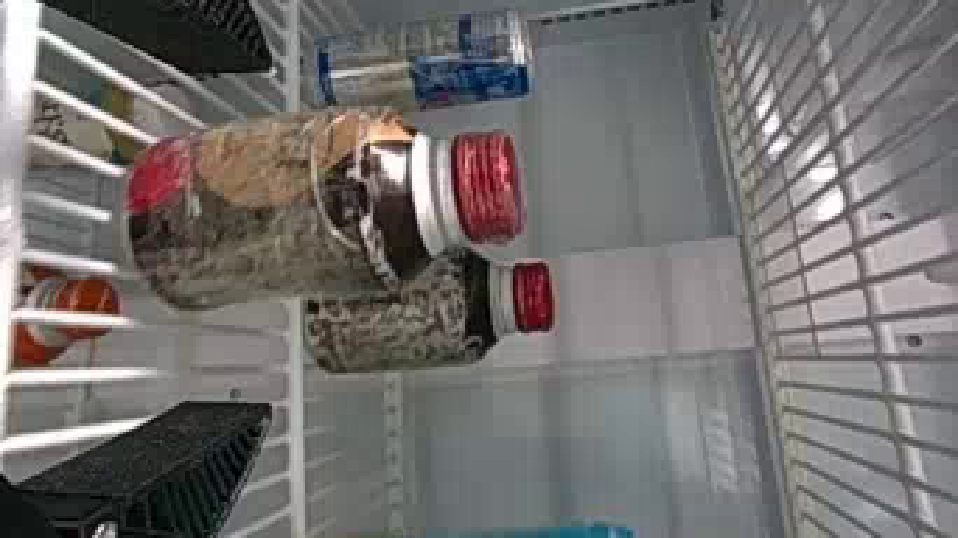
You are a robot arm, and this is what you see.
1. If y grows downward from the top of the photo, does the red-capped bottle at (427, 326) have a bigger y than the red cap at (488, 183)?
Yes
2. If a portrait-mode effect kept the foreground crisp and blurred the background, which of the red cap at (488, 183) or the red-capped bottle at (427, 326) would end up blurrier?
The red-capped bottle
